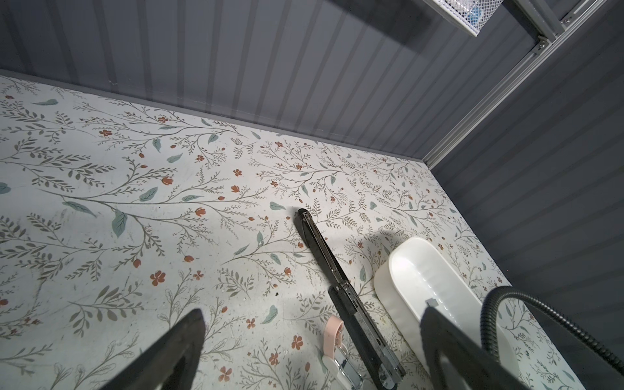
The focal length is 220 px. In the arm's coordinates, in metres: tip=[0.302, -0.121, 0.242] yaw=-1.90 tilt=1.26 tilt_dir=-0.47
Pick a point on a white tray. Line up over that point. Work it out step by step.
White tray: pixel (417, 277)
Where the gripper would land: (230, 385)
Gap right in the image ≈ 0.345 m
Gap up in the image ≈ 0.176 m
Image right, in the arm's axes = (cos(yaw), sin(yaw)) = (cos(-1.90), sin(-1.90)) = (-0.323, -0.946)
Image up, in the arm's axes = (-sin(yaw), cos(yaw)) = (0.946, -0.323)
Move = gap right × image right + gap up × image up = 0.345 × (-0.323, -0.946) + 0.176 × (0.946, -0.323) = (0.055, -0.383) m
Goal = tip + move = (0.302, -0.121) + (0.055, -0.383) = (0.357, -0.504) m
Length of the move = √(0.055² + (-0.383)²) = 0.387 m
Lined up to begin with (within 0.02 m)? 0.387 ≥ 0.02, so no
